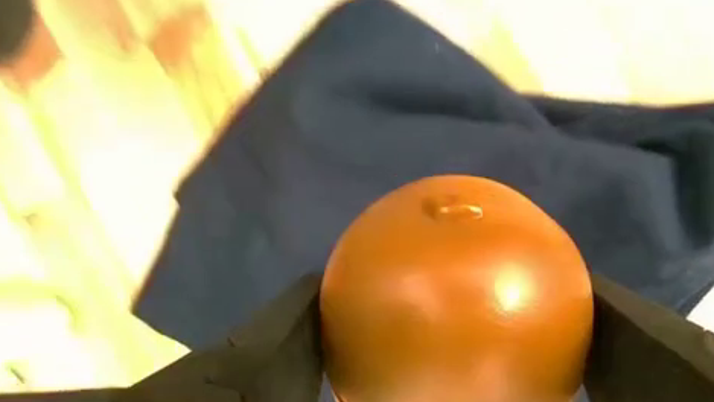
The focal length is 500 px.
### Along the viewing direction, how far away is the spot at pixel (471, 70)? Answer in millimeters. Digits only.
194

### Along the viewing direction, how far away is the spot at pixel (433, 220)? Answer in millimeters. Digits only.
83

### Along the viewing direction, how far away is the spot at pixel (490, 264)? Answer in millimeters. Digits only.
76

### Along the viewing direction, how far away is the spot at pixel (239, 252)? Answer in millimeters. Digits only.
250

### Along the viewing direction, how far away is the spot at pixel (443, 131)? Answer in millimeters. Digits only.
188

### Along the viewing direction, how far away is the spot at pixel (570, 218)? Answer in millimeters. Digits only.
181

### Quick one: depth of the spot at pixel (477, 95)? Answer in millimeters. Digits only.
191

